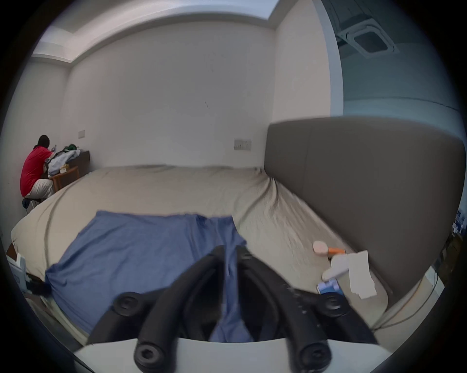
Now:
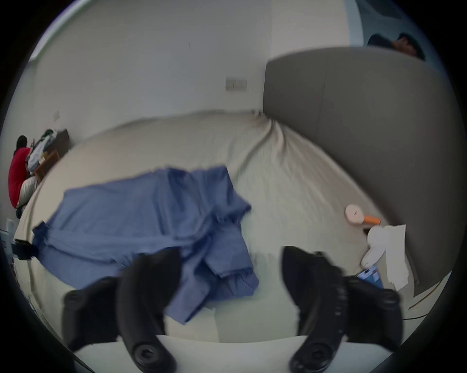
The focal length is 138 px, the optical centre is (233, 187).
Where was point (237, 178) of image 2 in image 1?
[239, 225]
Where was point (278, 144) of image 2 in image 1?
[271, 200]
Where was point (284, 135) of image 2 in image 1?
[277, 192]
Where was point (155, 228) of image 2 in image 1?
[187, 249]
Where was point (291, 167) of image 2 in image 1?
[277, 218]
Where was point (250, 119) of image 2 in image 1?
[252, 177]
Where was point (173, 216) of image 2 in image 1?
[199, 243]
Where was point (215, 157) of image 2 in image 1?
[225, 209]
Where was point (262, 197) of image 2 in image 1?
[254, 237]
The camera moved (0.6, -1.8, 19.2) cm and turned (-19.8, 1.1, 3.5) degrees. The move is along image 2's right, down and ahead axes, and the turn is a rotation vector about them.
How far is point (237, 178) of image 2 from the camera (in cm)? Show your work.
Same point in image 1: (239, 225)
Lens distortion: small
Without the rotation = (239, 225) rotated by (19.8, -1.1, -3.5) degrees = (237, 176)
Disparity in y = 176 − 178 = -2 px, too small to triangulate
Depth by eye ≈ 35.1 cm
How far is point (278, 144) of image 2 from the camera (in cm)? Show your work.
Same point in image 1: (271, 200)
Lens distortion: small
Without the rotation = (271, 200) rotated by (19.8, -1.1, -3.5) degrees = (269, 149)
Disparity in x = 269 − 278 = -9 px, too small to triangulate
Depth by eye ≈ 52.7 cm
